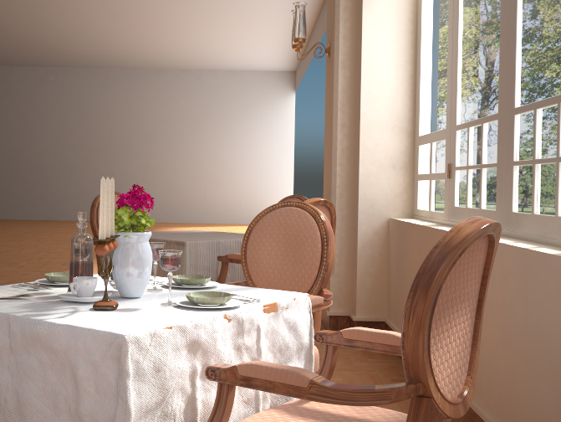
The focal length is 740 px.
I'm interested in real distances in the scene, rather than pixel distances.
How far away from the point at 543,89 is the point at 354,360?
6.87 feet

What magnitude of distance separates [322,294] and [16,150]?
58.7ft

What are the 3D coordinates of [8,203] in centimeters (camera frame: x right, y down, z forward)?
(-711, -21, 1906)

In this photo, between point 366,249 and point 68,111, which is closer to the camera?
point 366,249

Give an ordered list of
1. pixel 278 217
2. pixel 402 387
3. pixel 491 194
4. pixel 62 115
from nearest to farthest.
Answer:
pixel 402 387
pixel 278 217
pixel 491 194
pixel 62 115

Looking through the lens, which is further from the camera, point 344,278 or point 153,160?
point 153,160

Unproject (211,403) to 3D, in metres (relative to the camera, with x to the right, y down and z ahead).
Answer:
(-0.16, 0.45, 1.74)

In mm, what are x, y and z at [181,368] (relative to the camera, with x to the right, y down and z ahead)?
(-221, 349, 1641)

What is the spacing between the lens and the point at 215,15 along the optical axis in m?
13.0

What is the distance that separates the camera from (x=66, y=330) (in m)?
1.58

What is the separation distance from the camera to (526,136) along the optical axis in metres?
2.89

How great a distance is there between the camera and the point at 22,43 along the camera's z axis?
51.7ft

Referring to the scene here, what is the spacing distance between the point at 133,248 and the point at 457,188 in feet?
7.51

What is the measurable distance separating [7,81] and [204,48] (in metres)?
6.09

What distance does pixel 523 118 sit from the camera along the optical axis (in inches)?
115

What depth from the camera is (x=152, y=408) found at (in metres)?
1.57

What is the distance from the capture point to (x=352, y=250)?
4.97 metres

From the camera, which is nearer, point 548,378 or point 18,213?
point 548,378

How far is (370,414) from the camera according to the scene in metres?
1.84

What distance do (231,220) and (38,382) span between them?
58.1ft

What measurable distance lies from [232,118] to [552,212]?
16.9m

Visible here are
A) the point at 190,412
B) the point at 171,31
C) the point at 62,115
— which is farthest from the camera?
the point at 62,115

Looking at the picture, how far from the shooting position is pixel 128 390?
1.49 metres
